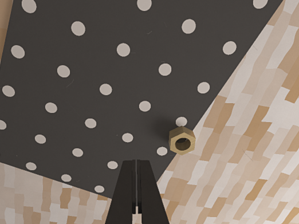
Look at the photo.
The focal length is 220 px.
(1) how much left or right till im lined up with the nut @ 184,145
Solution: right: 5.4 centimeters
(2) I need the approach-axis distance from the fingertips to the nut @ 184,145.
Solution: roughly 8.2 centimeters
